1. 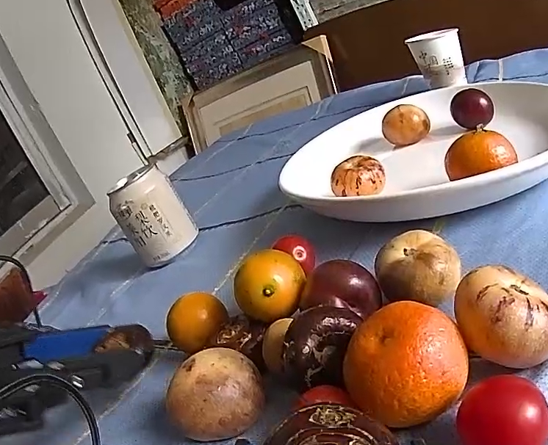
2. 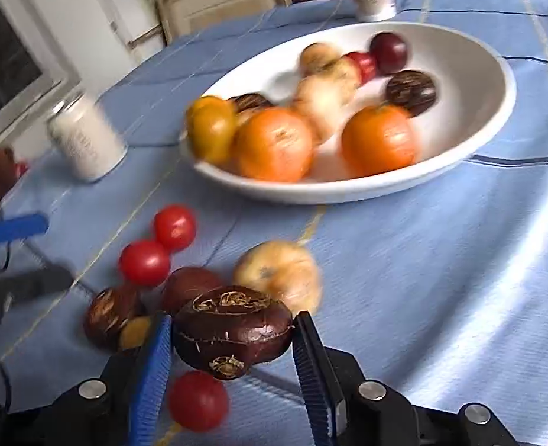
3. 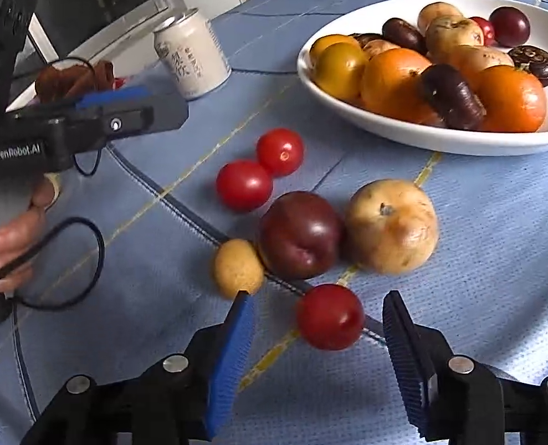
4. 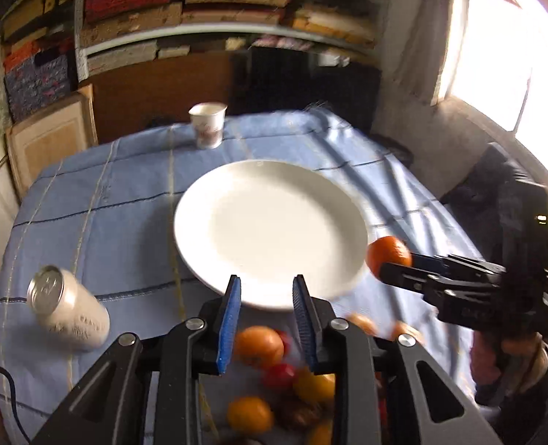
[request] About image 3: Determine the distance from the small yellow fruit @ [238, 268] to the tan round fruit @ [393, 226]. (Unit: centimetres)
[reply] Around 6.9 centimetres.
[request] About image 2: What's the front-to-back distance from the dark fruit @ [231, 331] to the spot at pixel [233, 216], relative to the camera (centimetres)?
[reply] Around 13.3 centimetres.
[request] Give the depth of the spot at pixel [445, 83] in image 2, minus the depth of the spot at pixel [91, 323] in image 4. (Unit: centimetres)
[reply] 10.9 centimetres.
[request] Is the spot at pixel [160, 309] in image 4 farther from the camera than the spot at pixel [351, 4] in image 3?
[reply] No.
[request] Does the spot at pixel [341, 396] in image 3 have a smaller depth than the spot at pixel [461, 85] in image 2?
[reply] Yes.
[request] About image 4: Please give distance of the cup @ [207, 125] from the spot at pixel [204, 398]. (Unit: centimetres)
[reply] Around 43.9 centimetres.
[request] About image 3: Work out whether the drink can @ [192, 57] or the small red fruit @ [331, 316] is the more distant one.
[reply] The drink can.
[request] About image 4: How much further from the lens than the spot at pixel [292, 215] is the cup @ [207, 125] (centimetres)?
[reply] Around 7.8 centimetres.
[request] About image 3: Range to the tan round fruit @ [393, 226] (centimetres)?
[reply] Around 13.0 centimetres.
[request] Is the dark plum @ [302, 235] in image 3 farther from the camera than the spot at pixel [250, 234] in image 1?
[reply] No.
